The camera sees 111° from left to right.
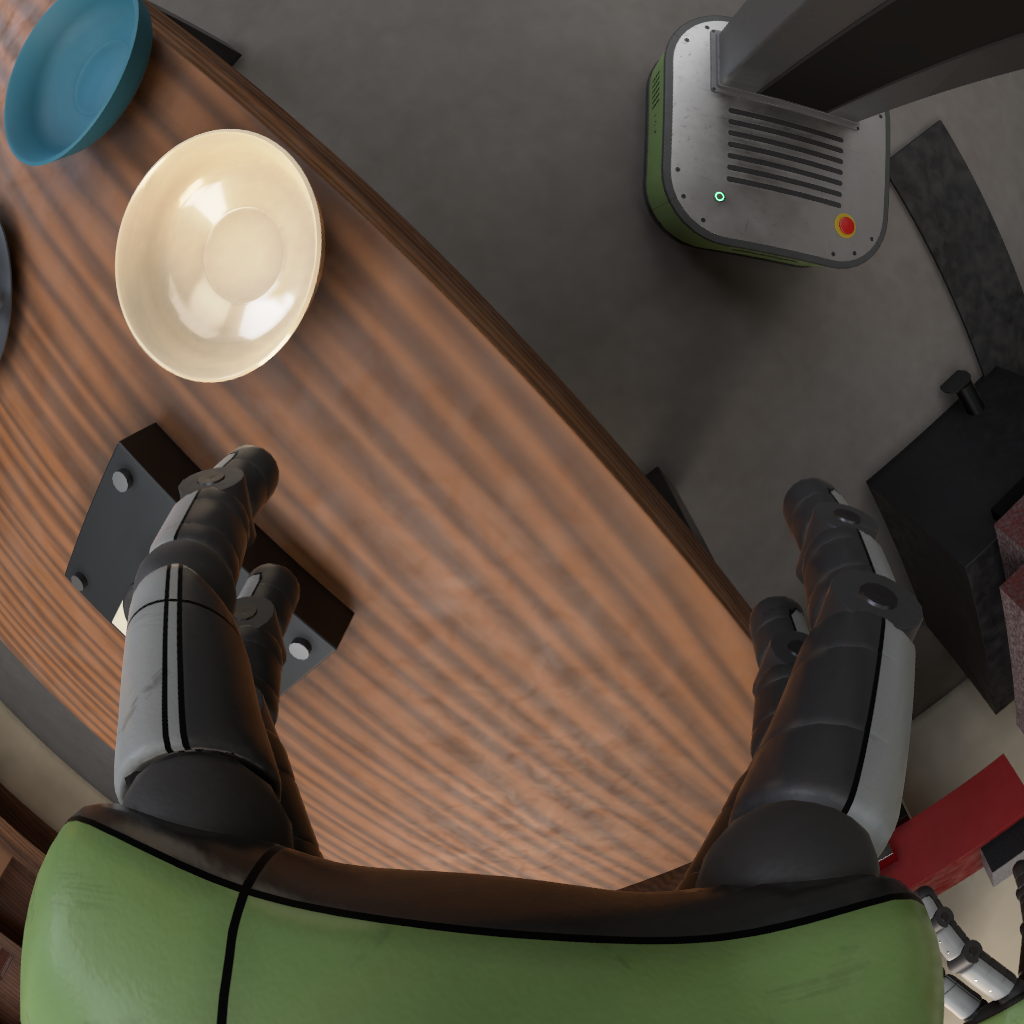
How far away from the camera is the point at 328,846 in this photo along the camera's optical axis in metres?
0.583

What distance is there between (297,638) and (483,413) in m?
0.207

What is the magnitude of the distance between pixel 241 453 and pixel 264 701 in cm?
6.2

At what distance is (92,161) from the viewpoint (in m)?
0.244

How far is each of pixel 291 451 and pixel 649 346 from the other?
0.942 metres

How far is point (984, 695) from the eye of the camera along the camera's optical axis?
1.030 meters

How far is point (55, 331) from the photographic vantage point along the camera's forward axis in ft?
0.996

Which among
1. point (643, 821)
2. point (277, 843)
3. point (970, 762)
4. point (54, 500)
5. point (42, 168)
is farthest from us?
point (970, 762)

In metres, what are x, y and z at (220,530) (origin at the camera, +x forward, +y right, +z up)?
(0.089, -0.055, -0.003)

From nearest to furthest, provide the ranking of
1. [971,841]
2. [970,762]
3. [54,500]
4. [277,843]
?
1. [277,843]
2. [54,500]
3. [971,841]
4. [970,762]

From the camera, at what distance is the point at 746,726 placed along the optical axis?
0.432 meters

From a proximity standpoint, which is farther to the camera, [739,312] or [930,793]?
[930,793]

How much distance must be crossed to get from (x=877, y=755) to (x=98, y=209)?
1.585 feet

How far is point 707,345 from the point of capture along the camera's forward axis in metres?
1.087

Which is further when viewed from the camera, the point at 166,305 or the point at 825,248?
the point at 825,248

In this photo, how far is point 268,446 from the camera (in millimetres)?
340

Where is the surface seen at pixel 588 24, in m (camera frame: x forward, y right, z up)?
(0.782, 0.164, 1.046)

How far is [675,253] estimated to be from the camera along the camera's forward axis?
3.296ft

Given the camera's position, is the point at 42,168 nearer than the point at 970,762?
Yes

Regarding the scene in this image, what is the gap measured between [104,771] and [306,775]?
301.2 cm

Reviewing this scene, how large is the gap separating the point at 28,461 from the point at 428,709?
0.461 m

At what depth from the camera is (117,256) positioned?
0.235 meters

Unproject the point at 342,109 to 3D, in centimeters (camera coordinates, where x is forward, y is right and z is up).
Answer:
(89.1, -37.6, 89.3)
